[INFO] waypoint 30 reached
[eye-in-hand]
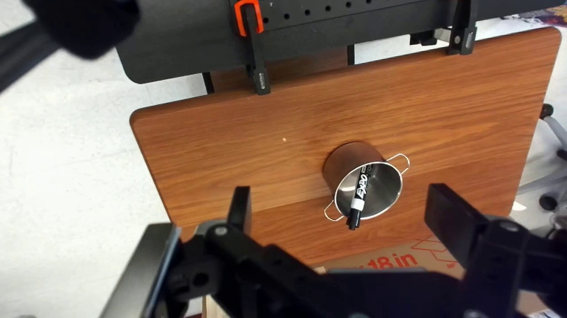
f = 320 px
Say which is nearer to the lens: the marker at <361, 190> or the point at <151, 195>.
The marker at <361, 190>
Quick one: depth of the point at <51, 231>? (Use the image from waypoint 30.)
About 1400 mm
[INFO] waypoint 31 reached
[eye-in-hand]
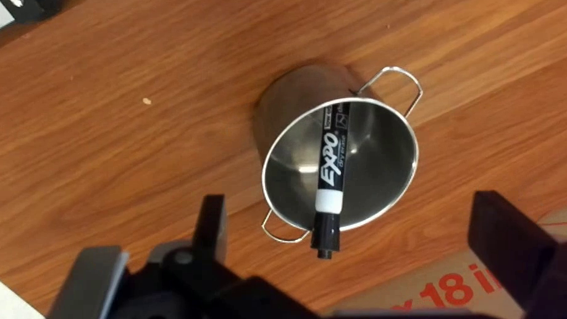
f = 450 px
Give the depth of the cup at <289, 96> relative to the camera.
About 282 mm
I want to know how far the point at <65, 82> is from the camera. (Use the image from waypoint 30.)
About 1119 mm
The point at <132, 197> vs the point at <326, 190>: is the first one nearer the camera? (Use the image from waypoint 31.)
No
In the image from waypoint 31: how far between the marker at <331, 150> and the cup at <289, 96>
About 46 mm
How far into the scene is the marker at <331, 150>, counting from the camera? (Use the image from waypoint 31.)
About 295 mm
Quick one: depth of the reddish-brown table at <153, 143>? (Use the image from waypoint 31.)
About 326 mm
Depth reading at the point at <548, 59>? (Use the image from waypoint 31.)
About 342 mm
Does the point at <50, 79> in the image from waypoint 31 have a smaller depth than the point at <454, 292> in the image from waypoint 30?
No
